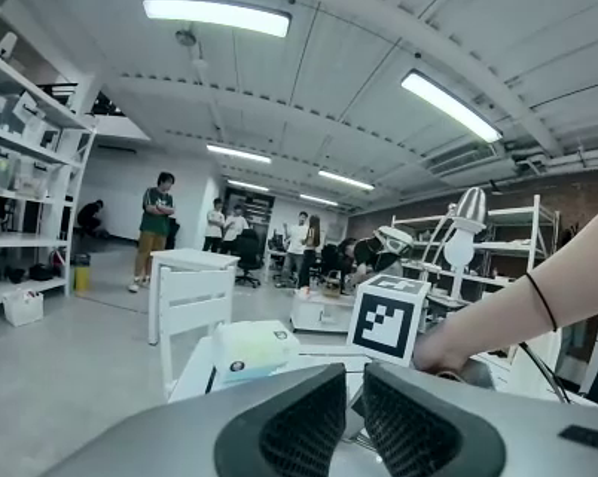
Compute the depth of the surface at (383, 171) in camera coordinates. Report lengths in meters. 4.364 m.
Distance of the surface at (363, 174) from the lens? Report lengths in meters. 4.641 m.
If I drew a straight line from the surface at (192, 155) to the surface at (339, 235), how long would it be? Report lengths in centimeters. 392.1 cm.
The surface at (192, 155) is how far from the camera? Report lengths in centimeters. 504.8 cm.
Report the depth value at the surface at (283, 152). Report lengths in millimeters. 4668 mm.
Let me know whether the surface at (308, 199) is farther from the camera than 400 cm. Yep.
